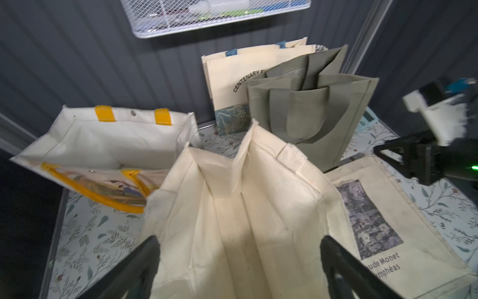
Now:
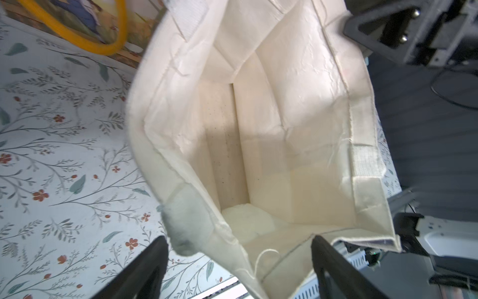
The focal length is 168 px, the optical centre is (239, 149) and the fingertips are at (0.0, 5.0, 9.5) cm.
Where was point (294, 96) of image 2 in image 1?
[282, 204]
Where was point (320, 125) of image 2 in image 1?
[311, 232]
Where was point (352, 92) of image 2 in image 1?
[326, 195]
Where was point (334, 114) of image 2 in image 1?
[319, 218]
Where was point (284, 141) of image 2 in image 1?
[293, 246]
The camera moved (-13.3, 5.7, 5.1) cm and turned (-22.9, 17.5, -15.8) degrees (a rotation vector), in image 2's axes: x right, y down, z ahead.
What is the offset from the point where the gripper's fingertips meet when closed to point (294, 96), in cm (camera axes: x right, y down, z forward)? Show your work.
Same point in image 1: (282, 204)
Lens distortion: small
Without the rotation = (282, 204) rotated by (22.9, -17.5, 15.8) degrees = (223, 137)
Disparity in x = 223 - 294 = -71 px
Pixels from centre = 223 - 239 = -16 px
Depth = (focal length * move right - pixels from centre * move ahead) / disparity = (168 * (-13.3) - (-16) * 5.1) / (-71) = (-2234.4 - (-81.6)) / (-71) = -2152.8 / (-71) = 30.3 cm
Right of the camera: about 10.0 cm
Down from the camera: about -9.0 cm
From the fingertips = (right, down, depth) - fingertips = (10.0, -9.0, 30.3) - (0.0, 5.0, 9.5) = (10.0, -14.0, 20.8) cm
If I closed now, would that point be between the fingertips? no
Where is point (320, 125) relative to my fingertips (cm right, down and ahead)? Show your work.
Same point in image 1: (311, 232)
Lens distortion: small
Without the rotation = (311, 232) rotated by (22.9, -17.5, 15.8) degrees = (239, 164)
Disparity in x = 239 - 320 = -81 px
Pixels from centre = 239 - 239 = 0 px
Depth = (focal length * move right - pixels from centre * move ahead) / disparity = (168 * (-13.3) - 0 * 5.1) / (-81) = (-2234.4 - 0) / (-81) = -2234.4 / (-81) = 27.6 cm
Right of the camera: about 13.4 cm
Down from the camera: about -3.6 cm
From the fingertips = (right, down, depth) - fingertips = (13.4, -3.6, 27.6) - (0.0, 5.0, 9.5) = (13.4, -8.6, 18.1) cm
If I closed now, would that point be between the fingertips? no
